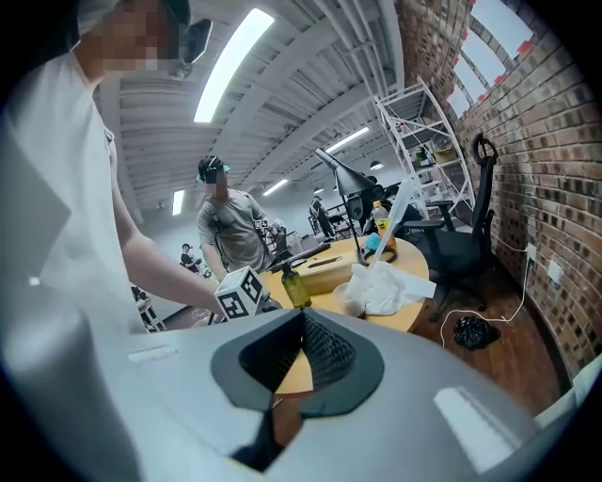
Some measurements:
the point at <201, 231> distance to camera (m): 0.8
estimated depth of the point at <420, 151> (m): 1.2
closer to camera (the point at <270, 166> vs the point at <358, 315>): point at <358, 315>
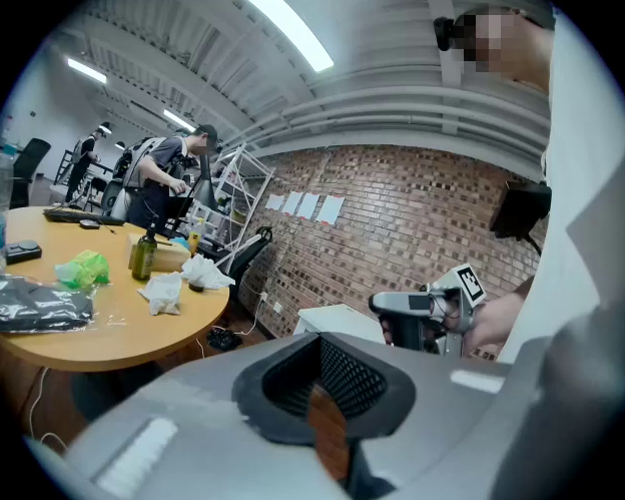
the point at <436, 209> distance to camera (m): 1.0
estimated depth of the point at <382, 210> (m): 1.2
closer to camera (the point at <281, 305> vs the point at <269, 194>): point at <281, 305>
